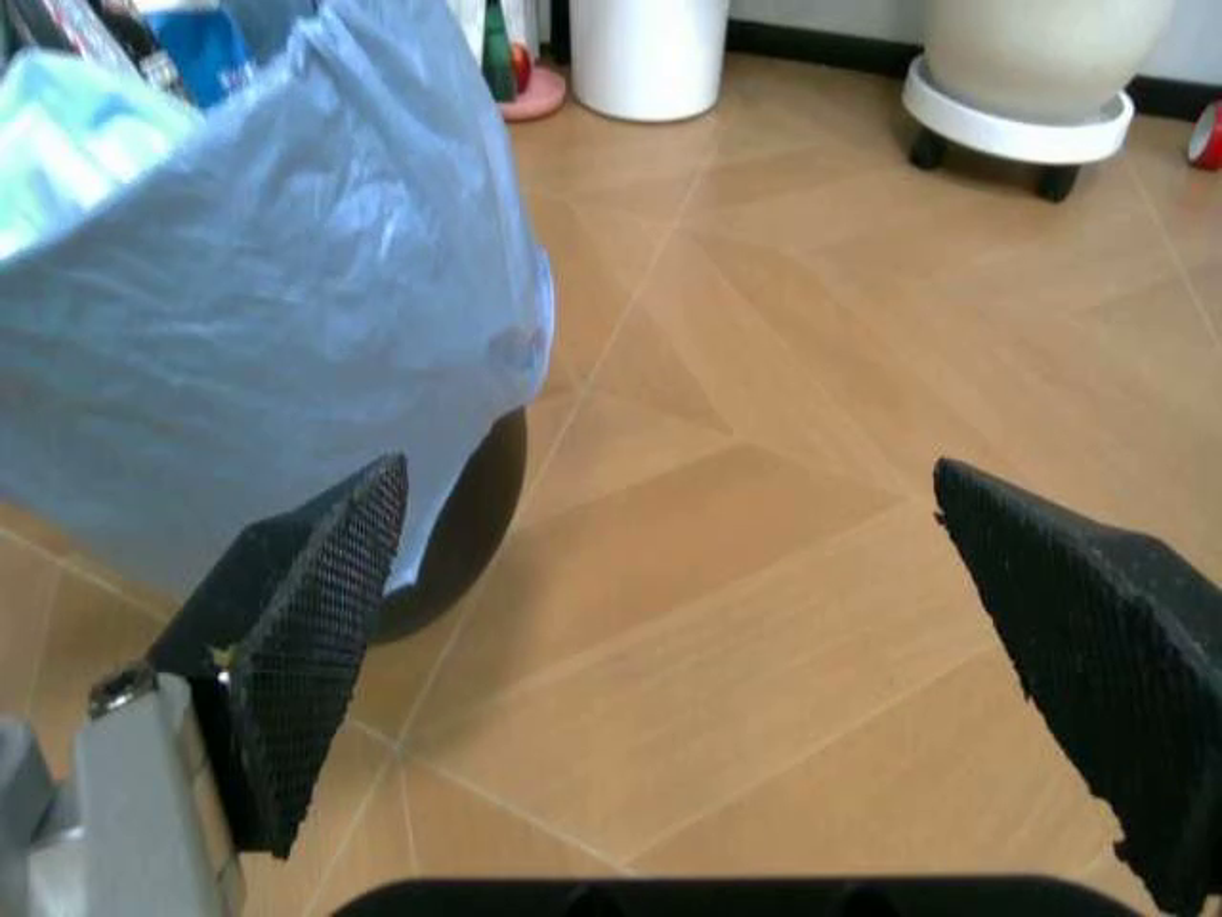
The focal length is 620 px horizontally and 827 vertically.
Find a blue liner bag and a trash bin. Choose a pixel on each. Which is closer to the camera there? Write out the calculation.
Blue liner bag: at (312, 297), depth ≈ 23.5 cm
Trash bin: at (646, 56), depth ≈ 127.8 cm
Depths: 23.5 < 127.8
Closer: blue liner bag
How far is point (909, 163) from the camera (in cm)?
123.9
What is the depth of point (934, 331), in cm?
87.9
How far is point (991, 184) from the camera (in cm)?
118.4
